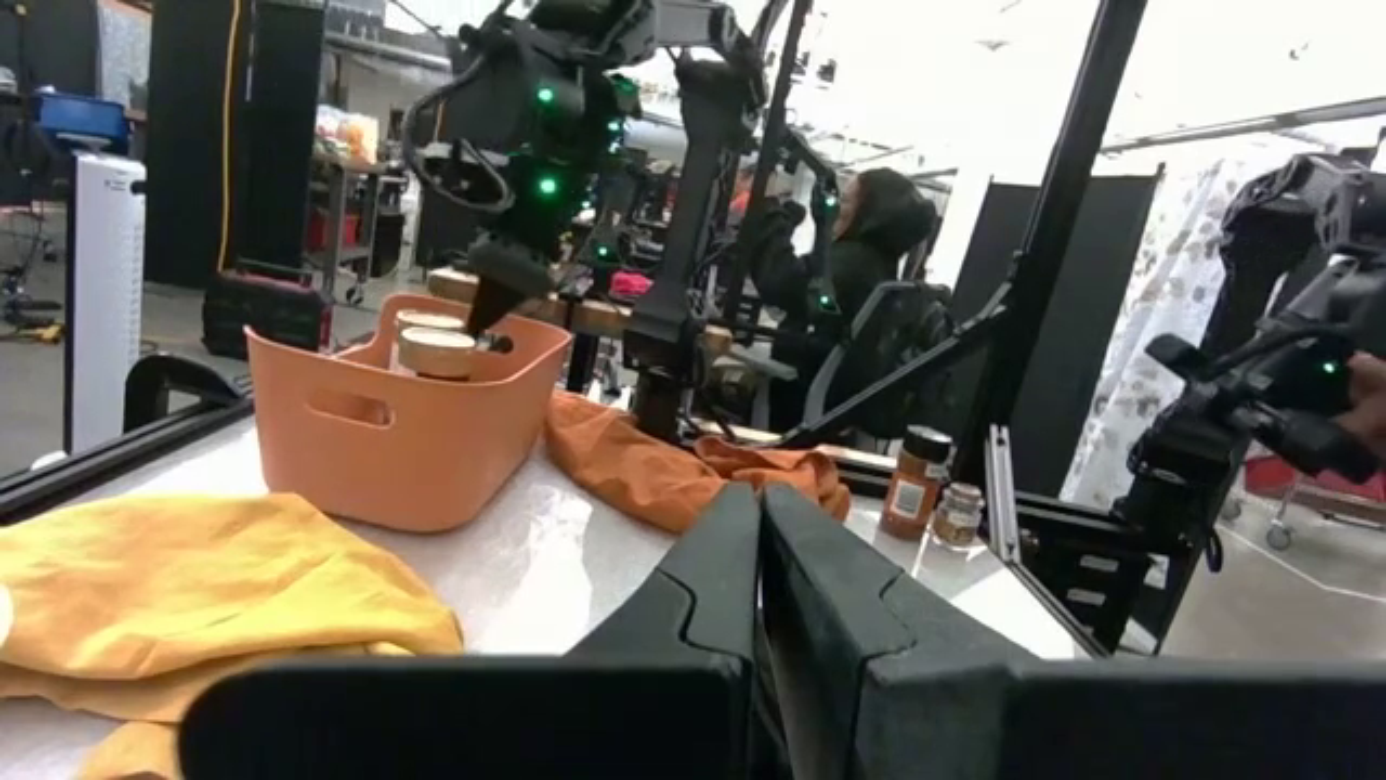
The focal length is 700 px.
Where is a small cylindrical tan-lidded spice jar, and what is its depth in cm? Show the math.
Location: (436, 349)
Endpoints: (400, 349), (471, 358)
Size in the image = sqrt((471 - 400)**2 + (358 - 349)**2) = 72 px
True size ~ 5.5 cm
Distance from the camera = focal length * true size / size in the image = 700 * 5.5 / 72 = 53.5 cm
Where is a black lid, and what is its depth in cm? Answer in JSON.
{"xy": [925, 443], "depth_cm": 67.2}
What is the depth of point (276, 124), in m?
3.563
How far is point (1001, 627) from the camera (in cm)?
55.8
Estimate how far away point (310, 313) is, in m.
3.410
